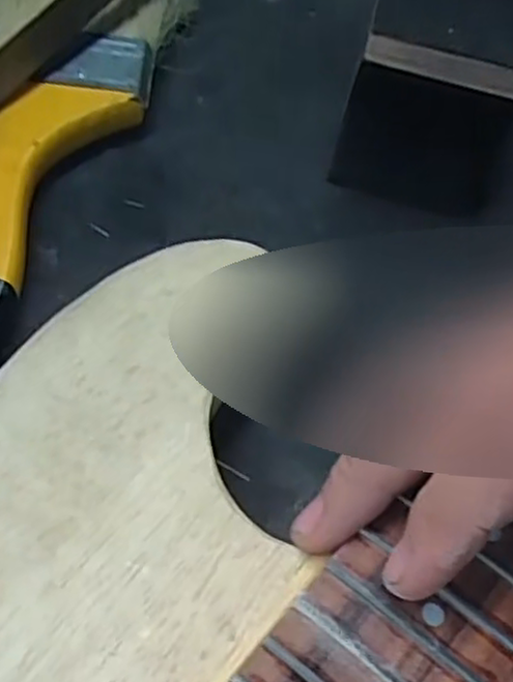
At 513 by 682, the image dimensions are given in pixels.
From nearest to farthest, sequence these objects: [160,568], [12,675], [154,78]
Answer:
[12,675] → [160,568] → [154,78]

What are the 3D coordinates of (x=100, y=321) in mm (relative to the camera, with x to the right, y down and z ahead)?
(-49, -6, 230)

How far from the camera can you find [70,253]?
0.947 ft

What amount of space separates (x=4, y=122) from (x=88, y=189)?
0.041 meters

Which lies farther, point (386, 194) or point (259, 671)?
point (386, 194)

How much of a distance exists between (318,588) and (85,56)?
246 millimetres

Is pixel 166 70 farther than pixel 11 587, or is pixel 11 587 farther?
pixel 166 70

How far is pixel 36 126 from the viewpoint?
299 mm

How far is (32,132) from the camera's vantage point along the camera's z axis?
297mm

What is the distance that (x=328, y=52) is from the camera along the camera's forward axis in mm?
386

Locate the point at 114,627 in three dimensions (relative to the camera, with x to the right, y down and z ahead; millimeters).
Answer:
(-35, 72, 178)

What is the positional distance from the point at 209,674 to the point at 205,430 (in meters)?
0.068

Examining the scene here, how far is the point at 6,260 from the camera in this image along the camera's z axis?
261mm

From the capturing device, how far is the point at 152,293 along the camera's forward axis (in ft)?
0.783

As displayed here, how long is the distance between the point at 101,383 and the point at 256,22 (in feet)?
0.791

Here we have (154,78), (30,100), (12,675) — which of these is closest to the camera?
(12,675)

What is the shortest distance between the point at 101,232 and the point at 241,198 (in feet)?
0.203

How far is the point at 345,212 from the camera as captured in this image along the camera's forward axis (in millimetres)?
324

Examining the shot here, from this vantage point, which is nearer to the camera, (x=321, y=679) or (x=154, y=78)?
(x=321, y=679)

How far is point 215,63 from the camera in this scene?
358mm

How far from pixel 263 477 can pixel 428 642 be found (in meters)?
0.082

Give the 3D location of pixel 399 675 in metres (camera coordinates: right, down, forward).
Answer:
(0.035, 0.081, 0.176)

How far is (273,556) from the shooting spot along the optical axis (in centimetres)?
19.6
